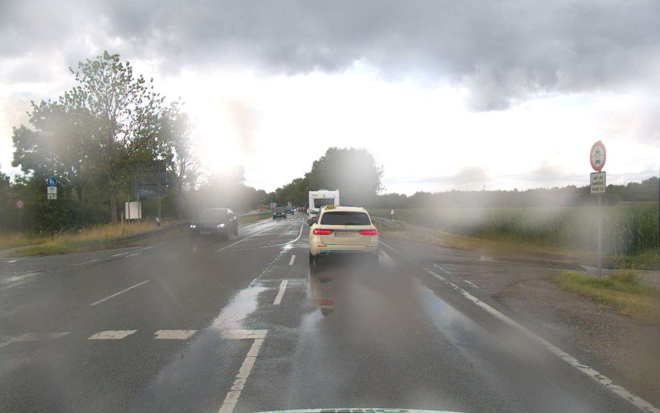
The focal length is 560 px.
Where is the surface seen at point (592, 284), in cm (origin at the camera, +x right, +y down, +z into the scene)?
(515, 155, 1110)

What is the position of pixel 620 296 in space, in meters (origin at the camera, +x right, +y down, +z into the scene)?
(5.06, 1.57, 9.83)

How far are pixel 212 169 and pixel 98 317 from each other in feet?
154

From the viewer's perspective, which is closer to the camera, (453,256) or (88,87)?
(453,256)

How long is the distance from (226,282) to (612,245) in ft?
56.1

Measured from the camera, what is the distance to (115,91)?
3855 centimetres

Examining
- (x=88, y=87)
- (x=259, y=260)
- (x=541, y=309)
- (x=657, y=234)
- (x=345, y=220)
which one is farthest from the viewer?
(x=88, y=87)

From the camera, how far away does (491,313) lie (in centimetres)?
790

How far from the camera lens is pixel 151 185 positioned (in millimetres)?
42756

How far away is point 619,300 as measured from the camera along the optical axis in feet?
30.9

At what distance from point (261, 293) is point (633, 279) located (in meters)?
8.70

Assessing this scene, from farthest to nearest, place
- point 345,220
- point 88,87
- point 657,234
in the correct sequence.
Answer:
point 88,87 → point 657,234 → point 345,220

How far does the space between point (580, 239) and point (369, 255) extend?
1475cm

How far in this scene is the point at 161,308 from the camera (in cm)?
834

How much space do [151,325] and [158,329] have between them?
0.27 meters

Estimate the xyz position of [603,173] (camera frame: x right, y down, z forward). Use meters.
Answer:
(5.60, -0.58, 11.60)

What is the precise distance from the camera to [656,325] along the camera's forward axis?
769 centimetres

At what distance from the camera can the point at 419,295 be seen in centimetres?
946

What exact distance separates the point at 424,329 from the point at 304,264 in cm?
725

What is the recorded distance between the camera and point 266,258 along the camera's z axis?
622 inches

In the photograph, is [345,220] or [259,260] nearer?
[345,220]

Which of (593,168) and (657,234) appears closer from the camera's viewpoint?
(593,168)

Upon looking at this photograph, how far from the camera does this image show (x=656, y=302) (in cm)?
928
